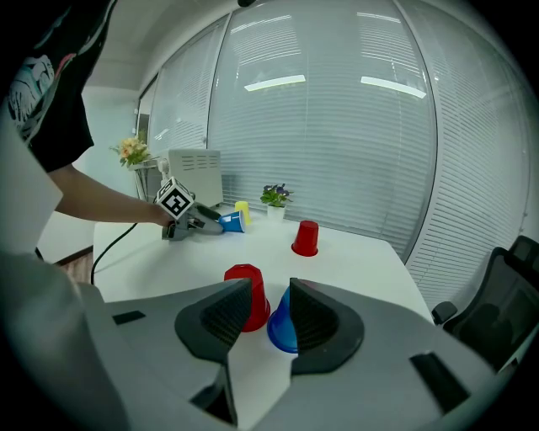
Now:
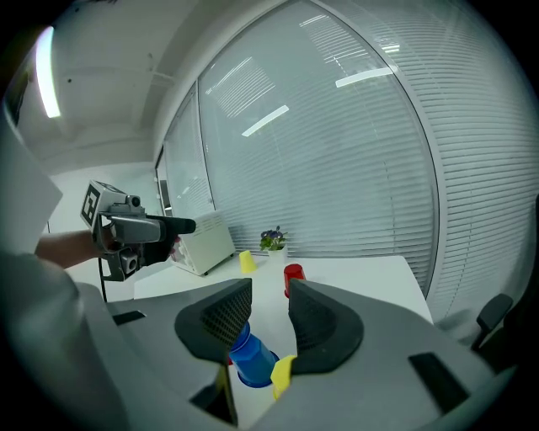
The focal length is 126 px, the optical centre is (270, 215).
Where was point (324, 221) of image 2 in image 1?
[328, 193]
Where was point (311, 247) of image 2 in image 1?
[306, 213]
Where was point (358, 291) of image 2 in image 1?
[356, 257]
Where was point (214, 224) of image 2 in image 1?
[208, 164]
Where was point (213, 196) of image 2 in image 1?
[208, 137]
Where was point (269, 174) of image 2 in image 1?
[287, 130]
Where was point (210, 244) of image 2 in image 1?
[198, 187]
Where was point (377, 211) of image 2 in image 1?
[375, 198]
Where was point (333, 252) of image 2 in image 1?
[326, 223]
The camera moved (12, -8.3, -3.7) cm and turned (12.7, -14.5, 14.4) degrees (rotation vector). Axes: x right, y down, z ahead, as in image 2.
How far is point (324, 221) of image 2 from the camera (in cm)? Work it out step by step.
In image 1: (328, 193)
Lens distortion: small
Without the rotation = (328, 193) rotated by (-12.7, 14.5, -14.4) degrees = (365, 200)
Shift in x = 365 - 324 = 41 px
Pixels from centre = 365 - 270 = 95 px
Depth = (focal length × move right - pixels from centre × move ahead) / shift = (126 × 12 - 95 × (-3.7)) / 41 = (1512 - (-351.5)) / 41 = 1863.5 / 41 = 45.5 cm
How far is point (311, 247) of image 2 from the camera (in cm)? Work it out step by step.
In image 1: (306, 213)
Lens distortion: small
Without the rotation = (306, 213) rotated by (-12.7, 14.5, -14.4) degrees = (346, 228)
Shift in x = 346 - 311 = 35 px
Pixels from centre = 346 - 270 = 76 px
Depth = (focal length × move right - pixels from centre × move ahead) / shift = (126 × 12 - 76 × (-3.7)) / 35 = (1512 - (-281.2)) / 35 = 1793.2 / 35 = 51.2 cm
